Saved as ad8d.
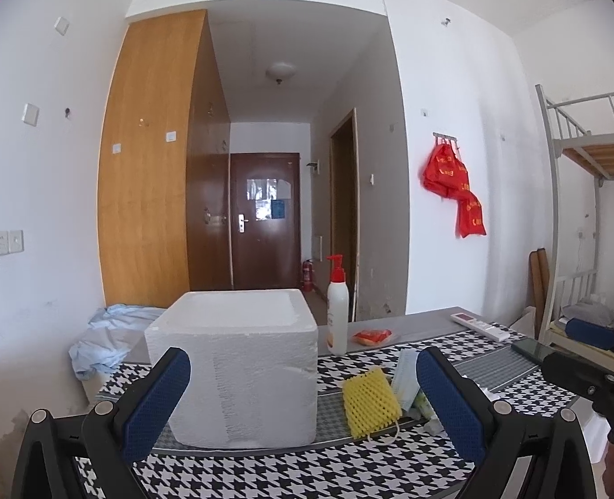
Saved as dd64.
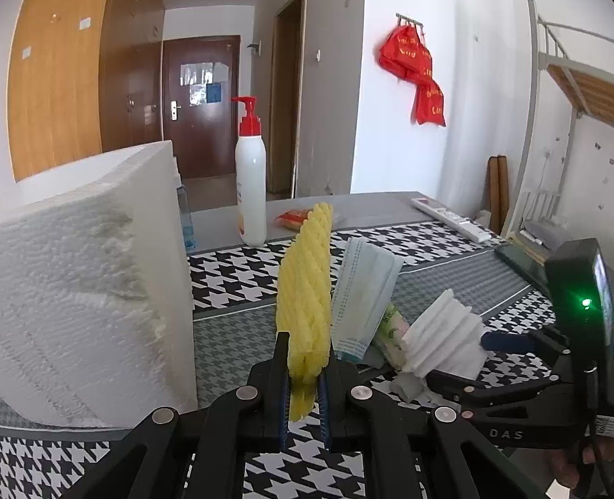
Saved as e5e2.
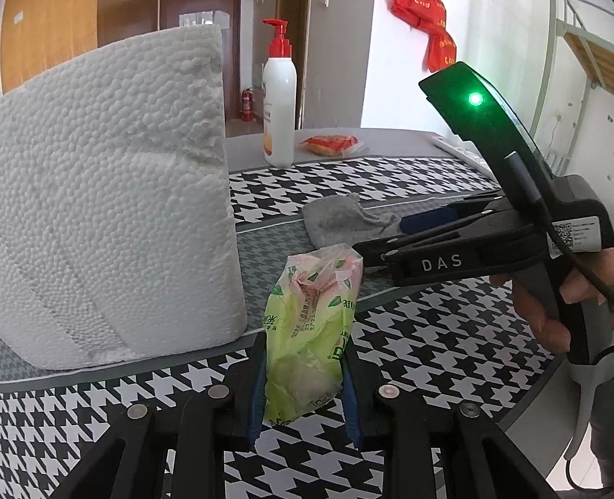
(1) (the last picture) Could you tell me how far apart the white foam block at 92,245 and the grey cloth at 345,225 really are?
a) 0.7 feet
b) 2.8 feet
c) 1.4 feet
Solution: a) 0.7 feet
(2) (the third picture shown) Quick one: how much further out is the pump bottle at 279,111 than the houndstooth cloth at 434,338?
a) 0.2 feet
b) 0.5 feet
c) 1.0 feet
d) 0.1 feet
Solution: b) 0.5 feet
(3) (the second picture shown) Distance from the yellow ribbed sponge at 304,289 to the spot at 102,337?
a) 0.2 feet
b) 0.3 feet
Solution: b) 0.3 feet
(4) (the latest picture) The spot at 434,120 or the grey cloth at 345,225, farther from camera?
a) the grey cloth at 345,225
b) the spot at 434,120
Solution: b) the spot at 434,120
